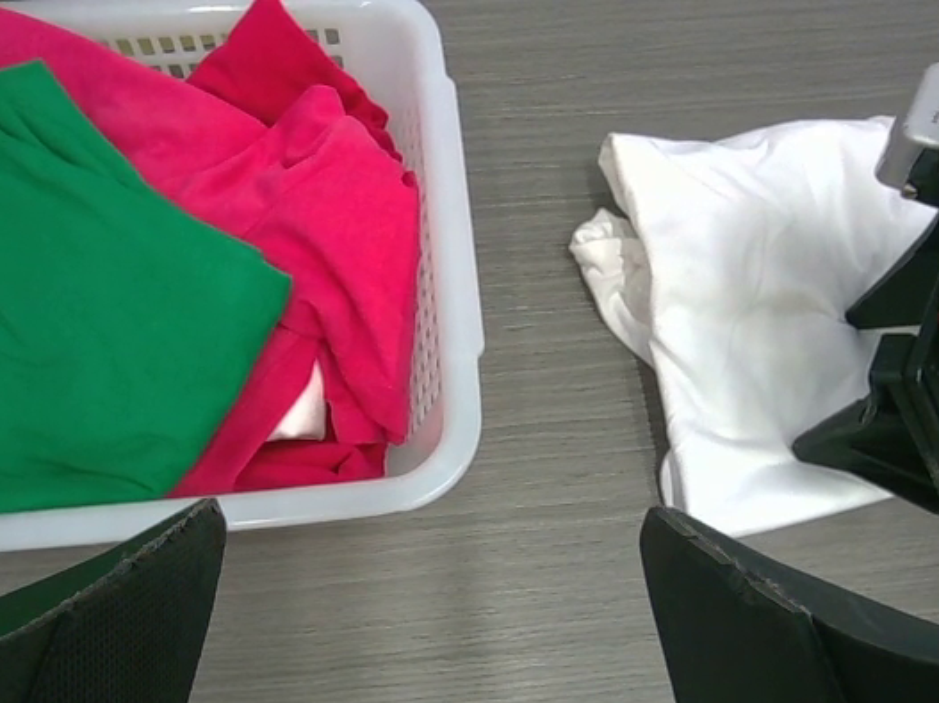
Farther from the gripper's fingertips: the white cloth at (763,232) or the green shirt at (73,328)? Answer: the white cloth
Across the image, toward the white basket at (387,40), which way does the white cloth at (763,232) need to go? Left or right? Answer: left
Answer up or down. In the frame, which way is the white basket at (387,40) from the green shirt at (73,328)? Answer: up
